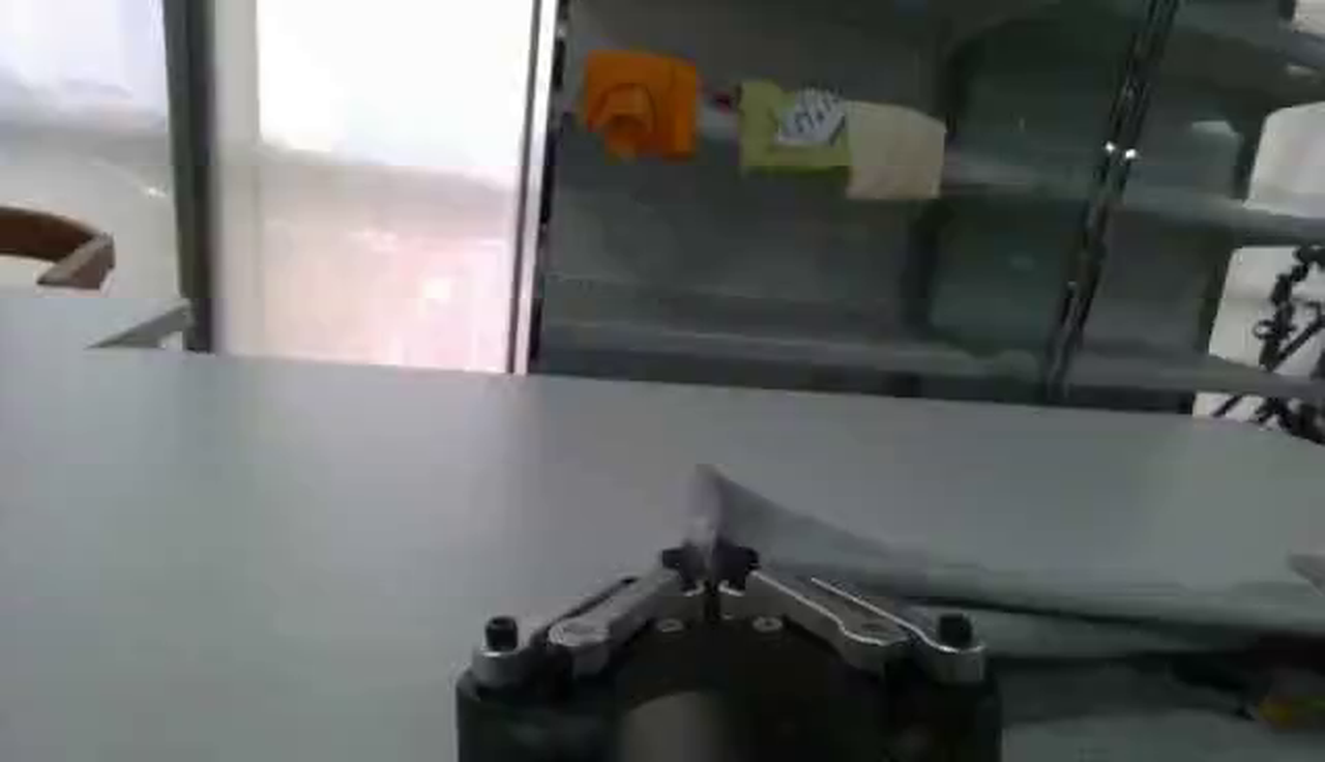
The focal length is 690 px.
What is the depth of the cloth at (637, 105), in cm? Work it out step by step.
Actual size: about 17.7 cm
Endpoints: (582, 105), (696, 105)
Apparent size = 696 - 582 = 114 px
Distance from the camera = focal length * actual size / apparent size = 690 * 17.7 / 114 = 107.1 cm
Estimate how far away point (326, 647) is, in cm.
23.8
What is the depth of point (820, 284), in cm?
160.9
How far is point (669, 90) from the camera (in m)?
1.049
